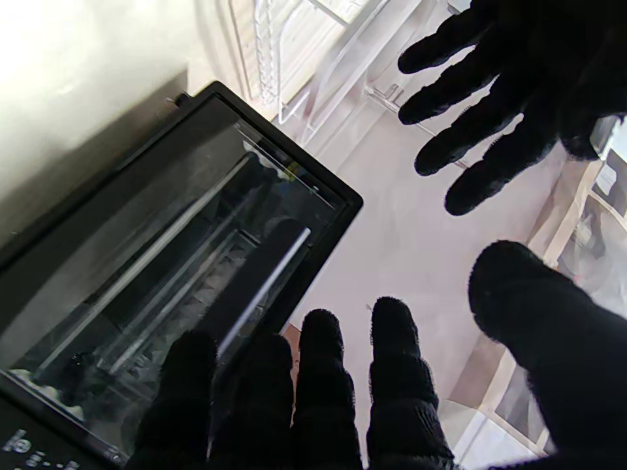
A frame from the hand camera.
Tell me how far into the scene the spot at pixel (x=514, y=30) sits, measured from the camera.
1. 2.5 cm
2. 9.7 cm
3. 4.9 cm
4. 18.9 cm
4.
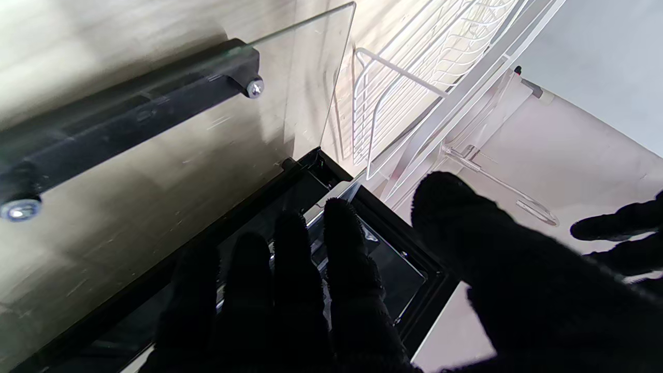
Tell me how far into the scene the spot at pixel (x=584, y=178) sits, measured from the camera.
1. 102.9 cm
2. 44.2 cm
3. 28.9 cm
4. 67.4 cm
4.
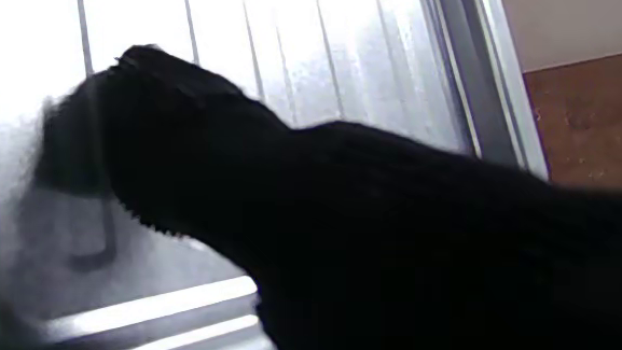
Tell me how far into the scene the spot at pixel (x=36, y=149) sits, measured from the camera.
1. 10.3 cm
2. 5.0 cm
1.
